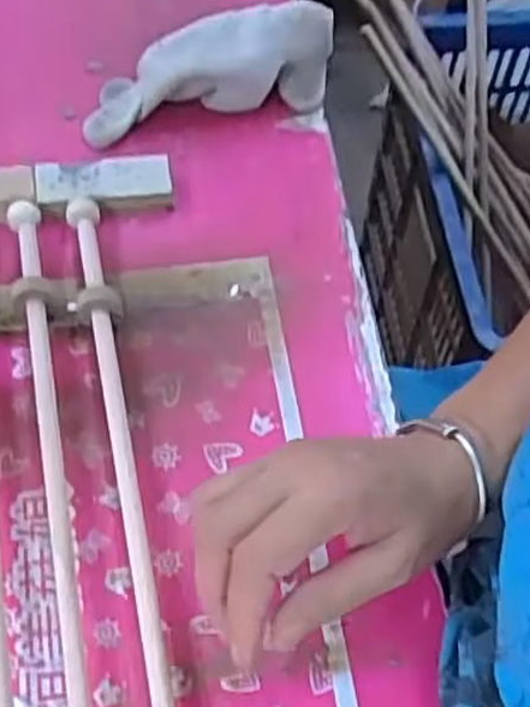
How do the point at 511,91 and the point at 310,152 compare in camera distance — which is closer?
the point at 310,152

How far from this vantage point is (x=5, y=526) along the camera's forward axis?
44.3cm

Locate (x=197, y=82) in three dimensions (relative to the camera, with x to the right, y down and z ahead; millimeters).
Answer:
(-42, -164, 585)

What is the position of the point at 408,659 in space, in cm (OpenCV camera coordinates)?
(6.9, 14.7, 40.6)

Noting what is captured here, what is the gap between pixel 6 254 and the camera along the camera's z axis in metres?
0.552

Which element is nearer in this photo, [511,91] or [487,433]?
[487,433]

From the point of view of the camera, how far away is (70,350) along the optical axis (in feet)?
1.648

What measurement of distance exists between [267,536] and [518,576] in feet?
0.378

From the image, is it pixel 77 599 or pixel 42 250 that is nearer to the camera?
pixel 77 599

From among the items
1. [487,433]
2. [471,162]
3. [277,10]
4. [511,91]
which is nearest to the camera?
[487,433]

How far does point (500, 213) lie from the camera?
3.538ft

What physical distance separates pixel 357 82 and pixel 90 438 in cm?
117.8

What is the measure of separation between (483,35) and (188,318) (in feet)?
2.303

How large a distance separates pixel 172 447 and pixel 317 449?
11.8 centimetres

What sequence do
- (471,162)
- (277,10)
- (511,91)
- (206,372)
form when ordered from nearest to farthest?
(206,372), (277,10), (471,162), (511,91)

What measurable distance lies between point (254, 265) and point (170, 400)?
0.105 metres

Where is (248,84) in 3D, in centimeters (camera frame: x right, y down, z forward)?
(-1.1, -16.4, 59.1)

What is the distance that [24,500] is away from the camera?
0.451 meters

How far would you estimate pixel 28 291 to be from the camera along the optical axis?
0.495 meters

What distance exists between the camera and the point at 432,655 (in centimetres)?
40.6

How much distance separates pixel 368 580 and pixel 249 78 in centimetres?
35.0

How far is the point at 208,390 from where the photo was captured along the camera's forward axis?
19.26 inches

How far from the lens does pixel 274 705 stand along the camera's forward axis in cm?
39.2
